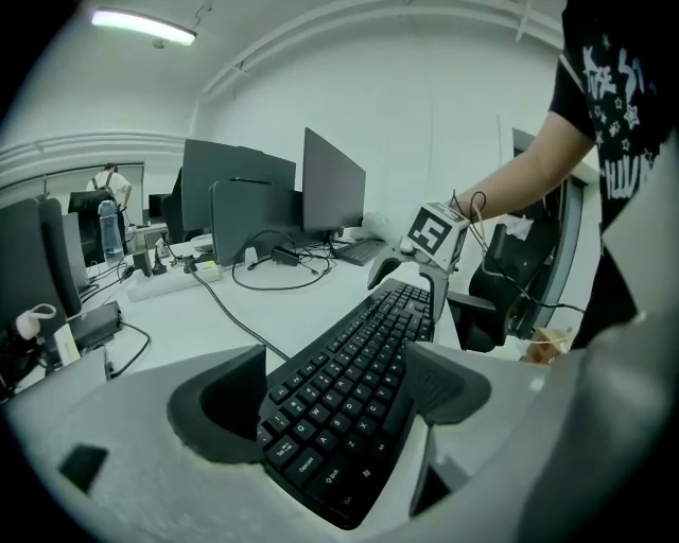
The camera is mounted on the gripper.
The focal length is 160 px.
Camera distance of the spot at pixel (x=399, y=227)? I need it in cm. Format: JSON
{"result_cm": 114.4}

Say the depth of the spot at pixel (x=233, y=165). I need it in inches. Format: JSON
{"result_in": 19.6}

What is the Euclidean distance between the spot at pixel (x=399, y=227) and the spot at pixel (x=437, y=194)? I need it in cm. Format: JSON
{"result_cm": 36.8}

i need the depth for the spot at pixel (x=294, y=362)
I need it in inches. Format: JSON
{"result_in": 6.3}

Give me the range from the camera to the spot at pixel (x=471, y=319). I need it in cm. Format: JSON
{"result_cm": 48.7}

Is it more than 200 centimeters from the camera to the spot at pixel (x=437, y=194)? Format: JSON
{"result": false}

